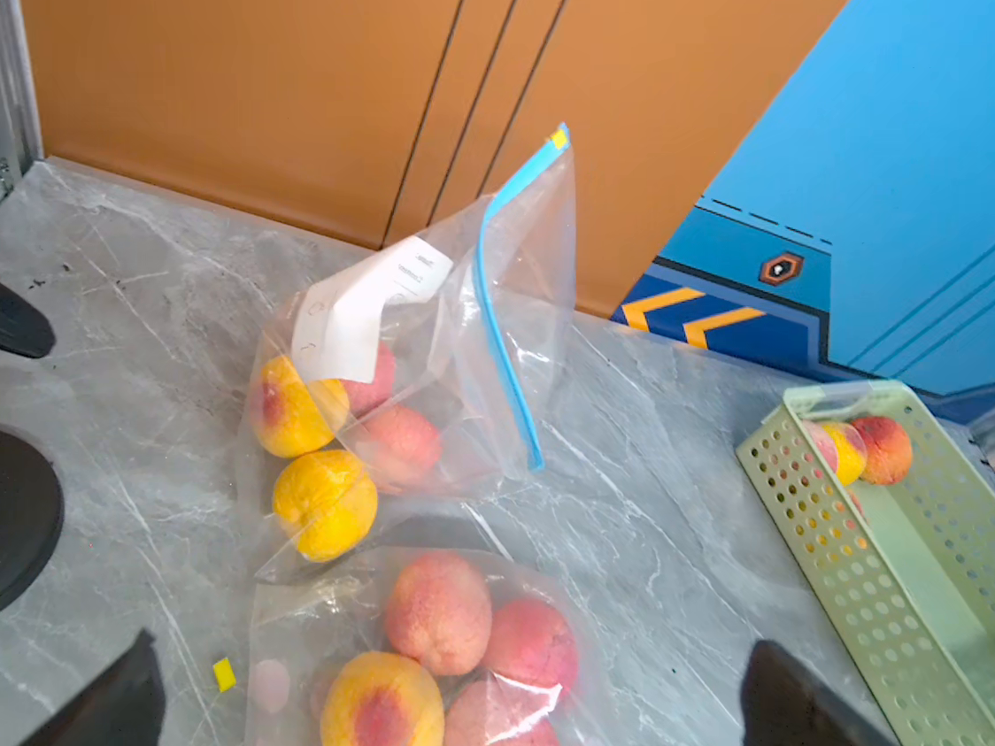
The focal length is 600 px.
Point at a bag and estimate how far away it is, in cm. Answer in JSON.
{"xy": [433, 743], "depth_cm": 31.7}
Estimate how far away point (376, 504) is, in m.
0.40
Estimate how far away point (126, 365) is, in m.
0.44
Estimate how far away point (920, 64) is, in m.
0.48
